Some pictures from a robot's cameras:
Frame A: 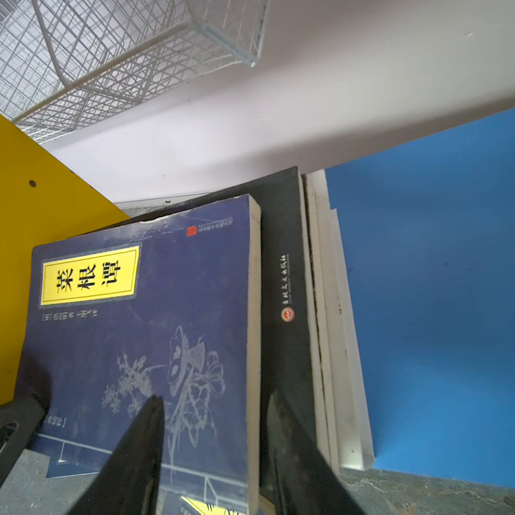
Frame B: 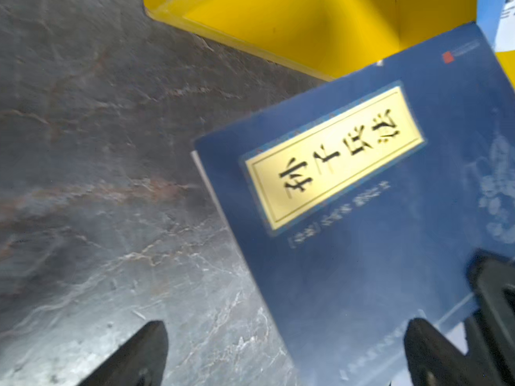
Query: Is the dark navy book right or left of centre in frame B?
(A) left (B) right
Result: (B)
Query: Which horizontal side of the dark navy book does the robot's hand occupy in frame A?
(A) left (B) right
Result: (B)
